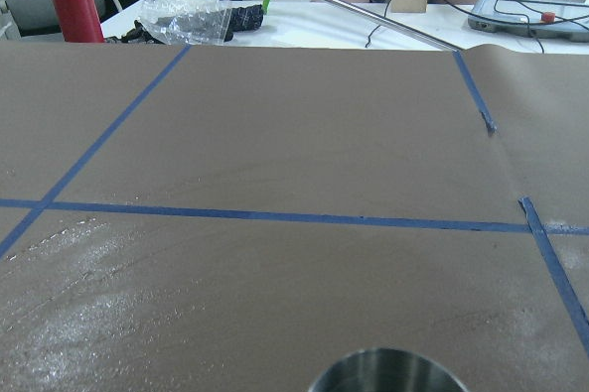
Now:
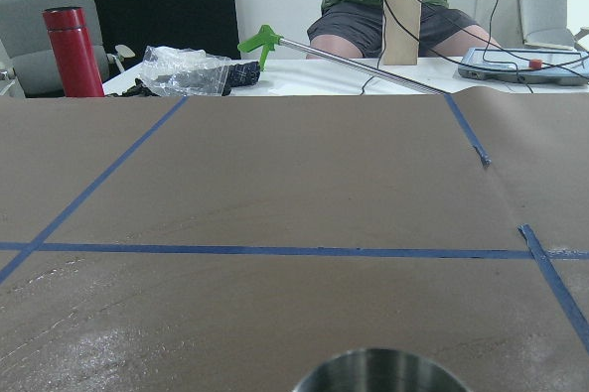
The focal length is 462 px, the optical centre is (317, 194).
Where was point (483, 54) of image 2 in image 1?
[494, 3]
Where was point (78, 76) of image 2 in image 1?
[77, 20]
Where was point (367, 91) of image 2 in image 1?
[373, 41]
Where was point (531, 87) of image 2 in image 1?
[542, 43]
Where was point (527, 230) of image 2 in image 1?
[527, 203]
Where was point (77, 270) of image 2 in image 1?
[89, 231]
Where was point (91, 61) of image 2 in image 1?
[90, 2]
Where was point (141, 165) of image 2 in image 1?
[146, 120]
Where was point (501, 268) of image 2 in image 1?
[499, 242]
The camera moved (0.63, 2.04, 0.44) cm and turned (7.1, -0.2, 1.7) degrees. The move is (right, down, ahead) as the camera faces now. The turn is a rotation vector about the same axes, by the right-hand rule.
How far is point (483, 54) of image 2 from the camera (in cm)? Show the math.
In image 1: (494, 3)
Lens distortion: small
Corrected for the turn = (494, 3) rotated by (-7.1, 0.2, -1.7) degrees = (484, 62)
Shift in y = 62 - 54 = 8 px, too small to triangulate
Depth by eye ≈ 122.4 cm
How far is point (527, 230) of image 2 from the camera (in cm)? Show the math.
In image 1: (527, 203)
Lens distortion: small
Corrected for the turn = (527, 203) rotated by (-7.1, 0.2, -1.7) degrees = (532, 254)
Shift in y = 254 - 230 = 24 px
Pixels from centre = 254 - 194 = 60 px
Depth = (focal length · move down - pixels from centre · move ahead) / shift = (462 · 2.04 - 60 · 0.44) / 24 = (942.48 - 26.4) / 24 = 916.08 / 24 = 38.2 cm
